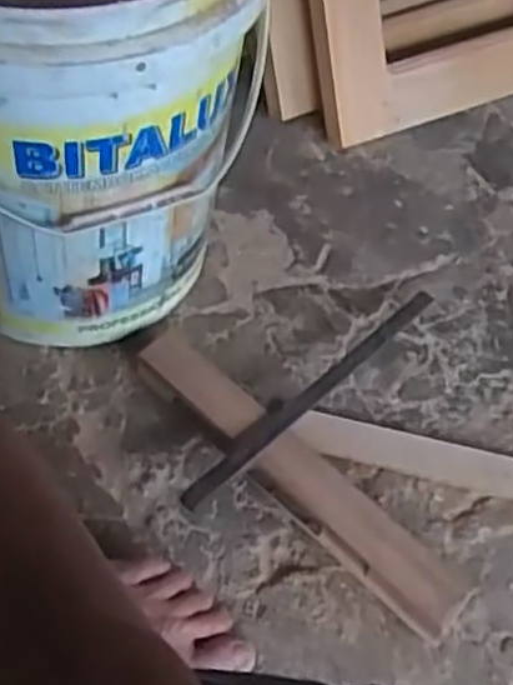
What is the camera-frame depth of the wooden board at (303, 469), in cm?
71.4
